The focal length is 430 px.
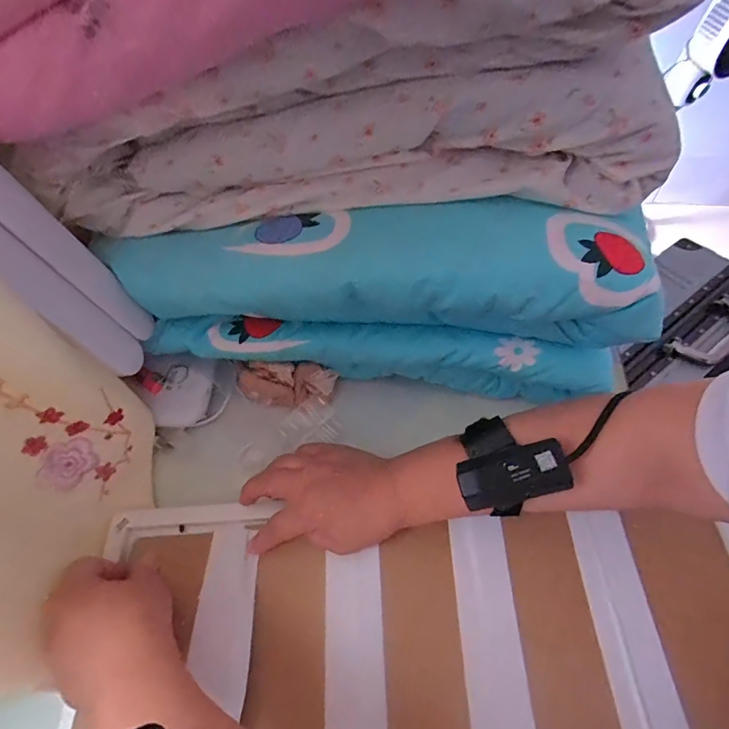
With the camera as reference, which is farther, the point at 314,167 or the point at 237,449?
the point at 237,449

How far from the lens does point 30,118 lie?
277 mm

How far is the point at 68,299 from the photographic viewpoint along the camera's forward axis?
0.335 metres

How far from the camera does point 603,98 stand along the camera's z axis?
27.4 centimetres

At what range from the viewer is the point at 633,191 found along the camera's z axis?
0.307 meters

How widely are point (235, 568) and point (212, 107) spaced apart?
13.99 inches

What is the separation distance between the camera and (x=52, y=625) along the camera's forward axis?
0.936ft

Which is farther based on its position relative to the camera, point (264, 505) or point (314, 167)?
point (264, 505)

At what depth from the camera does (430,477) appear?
33.8cm

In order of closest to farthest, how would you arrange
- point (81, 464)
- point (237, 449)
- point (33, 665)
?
1. point (33, 665)
2. point (81, 464)
3. point (237, 449)

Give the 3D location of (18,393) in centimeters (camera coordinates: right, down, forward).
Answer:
(-23.9, 2.0, 29.8)

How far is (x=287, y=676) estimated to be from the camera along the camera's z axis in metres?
0.326

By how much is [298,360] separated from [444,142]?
23.3 centimetres

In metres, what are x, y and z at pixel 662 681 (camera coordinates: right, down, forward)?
(0.217, 0.232, 0.314)

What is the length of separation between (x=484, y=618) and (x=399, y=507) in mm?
109

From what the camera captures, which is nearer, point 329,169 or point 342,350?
point 329,169

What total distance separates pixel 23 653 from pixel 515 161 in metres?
0.487

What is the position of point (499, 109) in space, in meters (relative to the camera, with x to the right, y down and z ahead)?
(0.089, -0.168, 0.284)

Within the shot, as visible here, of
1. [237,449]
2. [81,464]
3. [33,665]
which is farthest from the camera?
[237,449]

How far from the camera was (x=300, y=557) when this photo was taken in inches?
14.48

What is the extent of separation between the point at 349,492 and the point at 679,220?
1821 millimetres

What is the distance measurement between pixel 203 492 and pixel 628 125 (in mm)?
436

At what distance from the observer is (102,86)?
26.9 cm
